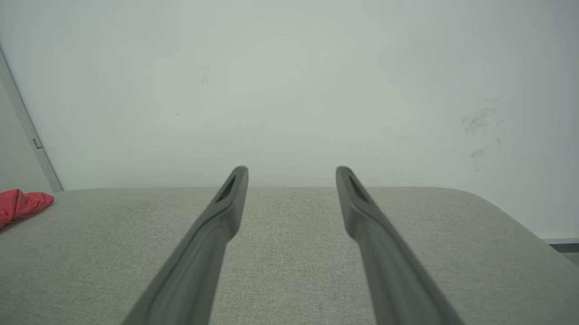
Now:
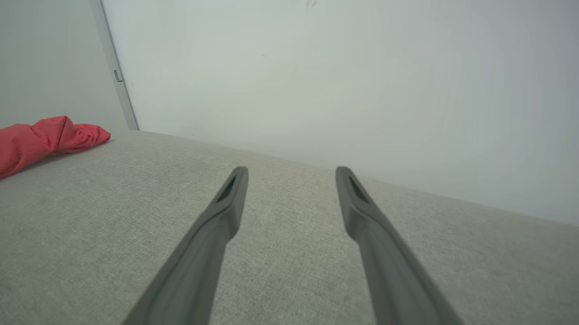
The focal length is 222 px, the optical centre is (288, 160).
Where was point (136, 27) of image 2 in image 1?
[54, 100]
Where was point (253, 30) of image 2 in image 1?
[165, 98]
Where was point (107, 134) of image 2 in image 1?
[51, 198]
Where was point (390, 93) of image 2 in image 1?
[269, 130]
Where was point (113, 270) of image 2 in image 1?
[109, 264]
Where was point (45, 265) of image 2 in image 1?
[61, 276]
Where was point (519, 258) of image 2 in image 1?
[322, 206]
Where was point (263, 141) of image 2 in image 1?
[189, 177]
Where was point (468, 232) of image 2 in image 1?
[304, 200]
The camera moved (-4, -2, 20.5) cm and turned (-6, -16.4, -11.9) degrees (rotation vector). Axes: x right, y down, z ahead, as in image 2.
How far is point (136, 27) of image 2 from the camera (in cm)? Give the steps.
Match in image 1: (54, 100)
Lens distortion: too large to triangulate
Depth ≈ 61.2 cm
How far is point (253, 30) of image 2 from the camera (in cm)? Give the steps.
Match in image 1: (165, 98)
Lens distortion: small
With the camera's turn undone = (165, 98) rotated by (6, 16.4, 11.9) degrees = (251, 63)
Shift in y = 63 - 30 = 33 px
Pixels from centre = 63 - 160 = -97 px
Depth = (focal length · move down - pixels from centre · move ahead) / shift = (222 · (-2) - (-97) · 20.5) / 33 = (-444 - (-1988.5)) / 33 = 1544.5 / 33 = 46.8 cm
